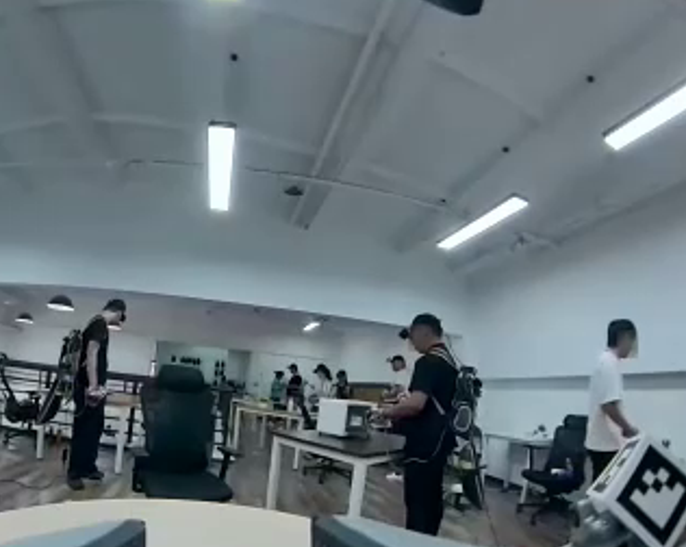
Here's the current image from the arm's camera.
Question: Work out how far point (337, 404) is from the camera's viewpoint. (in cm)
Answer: roughly 224.4 centimeters

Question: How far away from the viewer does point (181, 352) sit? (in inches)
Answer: roughly 179.1 inches

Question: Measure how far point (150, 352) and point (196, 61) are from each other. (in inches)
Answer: roughly 155.9 inches

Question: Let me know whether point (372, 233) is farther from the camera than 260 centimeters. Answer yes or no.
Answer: yes

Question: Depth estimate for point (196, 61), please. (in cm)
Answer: roughly 256.0 centimeters

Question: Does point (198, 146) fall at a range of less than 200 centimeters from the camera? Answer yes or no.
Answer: no

